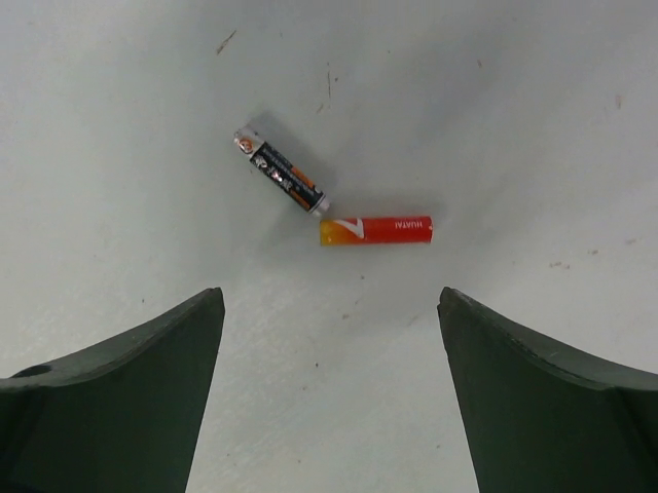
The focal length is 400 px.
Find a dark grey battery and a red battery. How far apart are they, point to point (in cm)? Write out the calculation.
Dark grey battery: at (280, 172), depth ≈ 14.5 cm
Red battery: at (375, 230), depth ≈ 15.2 cm
Gap in the image plane ≈ 4.1 cm
Depth gap = 15.2 - 14.5 = 0.7 cm
Straight-line distance = √(gap in the image plane² + depth gap²) = √(4.1² + 0.7²) = 4.2 cm
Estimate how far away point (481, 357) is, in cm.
10.6
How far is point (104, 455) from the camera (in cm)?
7.3
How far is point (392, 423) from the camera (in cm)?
18.9
